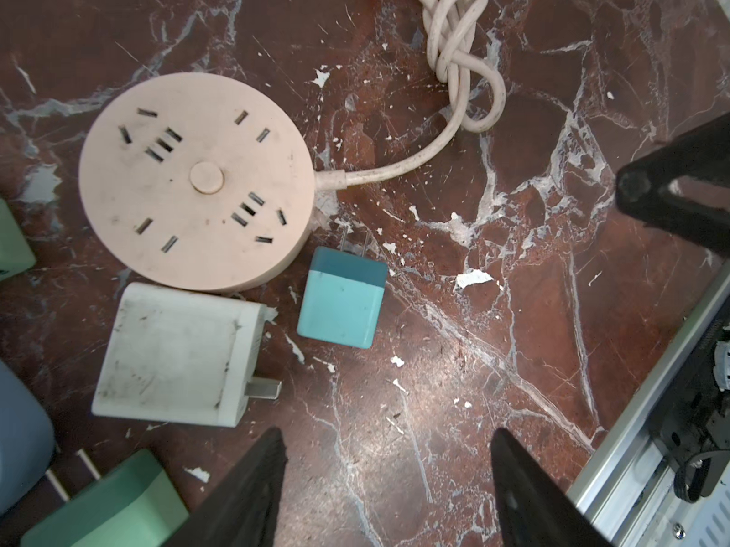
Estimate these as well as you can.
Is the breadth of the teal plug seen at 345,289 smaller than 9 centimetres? yes
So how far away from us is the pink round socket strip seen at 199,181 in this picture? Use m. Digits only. 0.146
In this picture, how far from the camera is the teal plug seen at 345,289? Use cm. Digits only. 16.2
